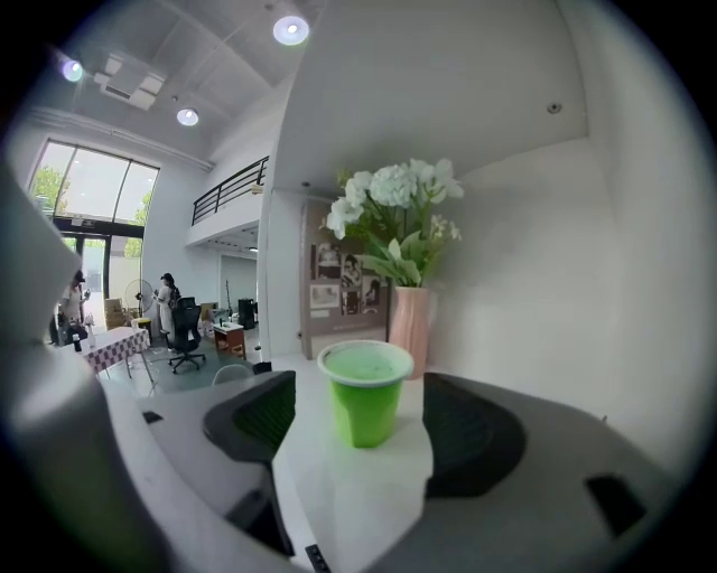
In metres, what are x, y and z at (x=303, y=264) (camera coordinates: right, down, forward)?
(-0.095, -0.037, 0.275)

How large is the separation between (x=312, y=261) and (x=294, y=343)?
155 millimetres

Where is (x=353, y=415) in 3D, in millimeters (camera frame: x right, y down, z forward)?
(-4, 96, 107)

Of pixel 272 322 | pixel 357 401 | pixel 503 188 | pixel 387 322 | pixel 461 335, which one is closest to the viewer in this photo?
pixel 357 401

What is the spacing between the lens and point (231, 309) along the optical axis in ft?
15.786

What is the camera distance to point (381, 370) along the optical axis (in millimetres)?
125

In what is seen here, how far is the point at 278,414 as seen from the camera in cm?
6.2

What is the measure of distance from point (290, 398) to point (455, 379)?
0.277 ft

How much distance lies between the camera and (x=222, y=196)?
2903 millimetres

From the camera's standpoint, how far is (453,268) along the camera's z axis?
228 millimetres

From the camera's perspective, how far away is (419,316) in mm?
218

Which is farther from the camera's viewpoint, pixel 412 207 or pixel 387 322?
pixel 387 322

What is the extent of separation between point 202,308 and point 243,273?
6.080ft

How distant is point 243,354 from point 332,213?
3939 millimetres

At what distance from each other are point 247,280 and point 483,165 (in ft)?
21.372

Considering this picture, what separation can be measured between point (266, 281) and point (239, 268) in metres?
6.223

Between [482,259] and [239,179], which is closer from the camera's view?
[482,259]

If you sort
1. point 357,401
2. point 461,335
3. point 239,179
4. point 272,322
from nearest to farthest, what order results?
1. point 357,401
2. point 461,335
3. point 272,322
4. point 239,179

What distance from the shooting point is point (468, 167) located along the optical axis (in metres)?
0.178

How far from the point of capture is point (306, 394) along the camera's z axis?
0.185 metres

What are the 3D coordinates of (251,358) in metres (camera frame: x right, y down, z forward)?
(-2.326, 1.559, 3.120)

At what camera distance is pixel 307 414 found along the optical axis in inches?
5.92

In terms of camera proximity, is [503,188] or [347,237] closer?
[503,188]
